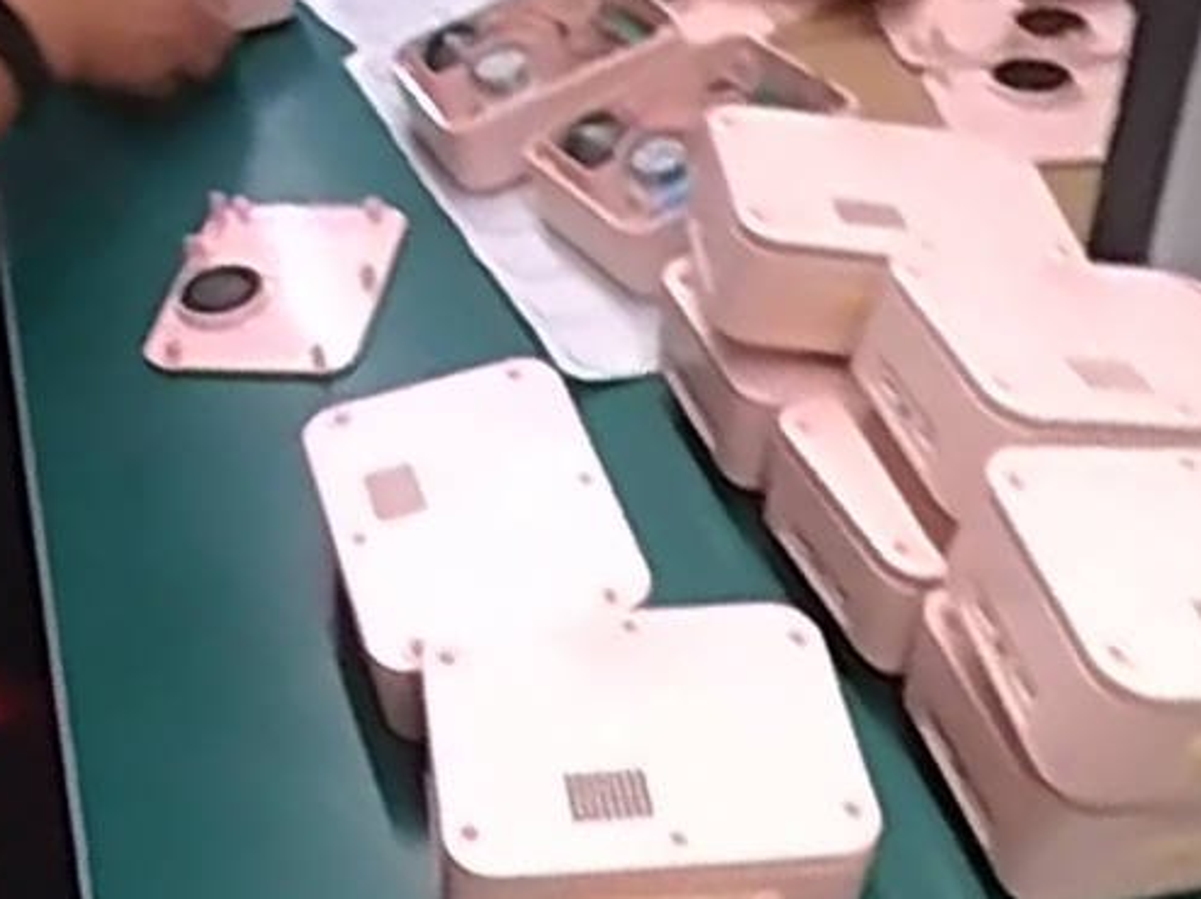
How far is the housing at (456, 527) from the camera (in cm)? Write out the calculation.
Opposite edges: (309, 422), (420, 743)
Actual span ≈ 12.1 cm
Span in pixels = √((420 - 309)² + (743 - 422)²) = 340 px
Focal length ≈ 1820 px
Depth = focal length × actual span / span in pixels = 1820 × 12.1 / 340 = 64.8 cm
